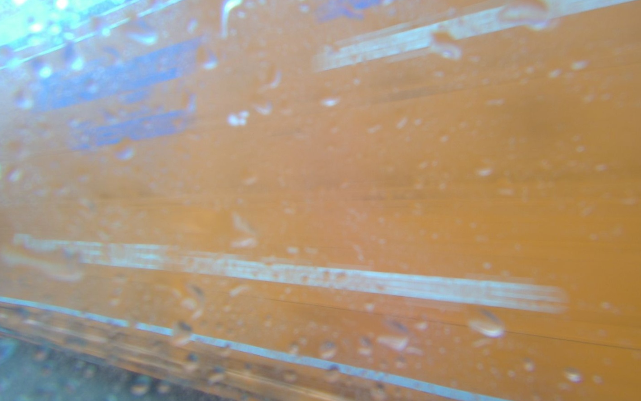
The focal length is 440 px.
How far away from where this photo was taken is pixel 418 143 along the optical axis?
2354mm

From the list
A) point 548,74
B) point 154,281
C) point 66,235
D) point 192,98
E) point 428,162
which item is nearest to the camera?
point 548,74

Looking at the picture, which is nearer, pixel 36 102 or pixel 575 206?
pixel 575 206

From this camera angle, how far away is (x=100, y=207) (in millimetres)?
4087

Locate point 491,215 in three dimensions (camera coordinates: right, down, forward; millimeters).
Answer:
(837, 72, 2119)

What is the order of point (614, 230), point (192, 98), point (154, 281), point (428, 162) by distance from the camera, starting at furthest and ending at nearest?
point (154, 281) → point (192, 98) → point (428, 162) → point (614, 230)

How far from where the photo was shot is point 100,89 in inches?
161

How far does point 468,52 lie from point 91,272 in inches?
147

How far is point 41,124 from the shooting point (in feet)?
15.3

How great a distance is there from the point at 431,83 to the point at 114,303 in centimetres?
324

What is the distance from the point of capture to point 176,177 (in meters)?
3.53

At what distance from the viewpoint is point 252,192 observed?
10.0 feet

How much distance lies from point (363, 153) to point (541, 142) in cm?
95

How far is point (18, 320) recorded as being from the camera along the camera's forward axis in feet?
15.3

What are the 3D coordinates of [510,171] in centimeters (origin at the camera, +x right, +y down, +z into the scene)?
(91, -14, 208)

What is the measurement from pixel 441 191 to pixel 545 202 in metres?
0.50

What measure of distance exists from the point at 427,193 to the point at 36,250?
13.9 ft

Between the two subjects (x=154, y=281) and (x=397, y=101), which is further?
(x=154, y=281)

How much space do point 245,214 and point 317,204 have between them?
2.01ft

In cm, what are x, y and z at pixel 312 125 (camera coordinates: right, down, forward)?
(-5, -45, 278)

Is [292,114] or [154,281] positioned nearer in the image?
[292,114]

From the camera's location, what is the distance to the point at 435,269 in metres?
2.26

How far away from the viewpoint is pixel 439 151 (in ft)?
7.55
